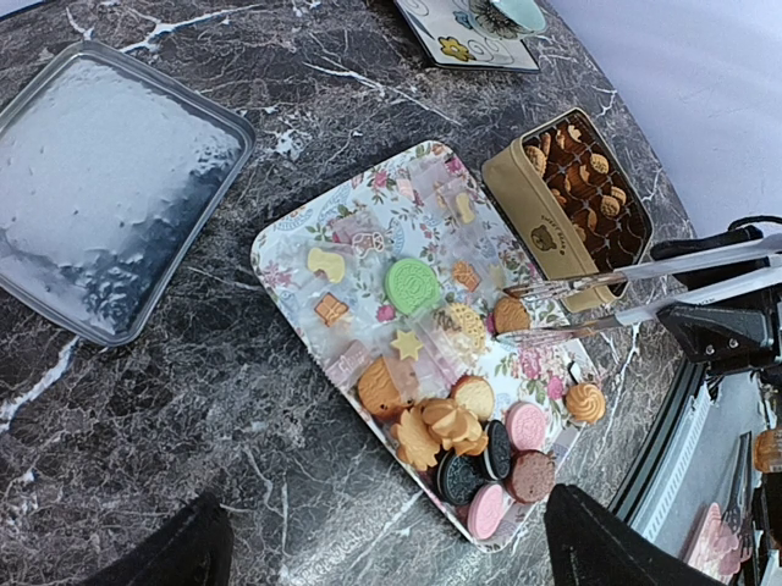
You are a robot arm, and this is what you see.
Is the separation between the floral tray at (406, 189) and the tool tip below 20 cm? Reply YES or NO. NO
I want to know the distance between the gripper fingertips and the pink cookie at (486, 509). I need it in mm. 225
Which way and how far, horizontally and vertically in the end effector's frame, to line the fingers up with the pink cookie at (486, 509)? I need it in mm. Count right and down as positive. (76, 171)
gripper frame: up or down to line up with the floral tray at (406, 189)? up
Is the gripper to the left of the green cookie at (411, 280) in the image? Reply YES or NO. YES
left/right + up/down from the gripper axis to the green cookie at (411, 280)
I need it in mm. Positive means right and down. (19, 27)
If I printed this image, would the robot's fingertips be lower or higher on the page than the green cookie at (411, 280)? lower
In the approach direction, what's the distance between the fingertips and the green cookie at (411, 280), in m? 0.221
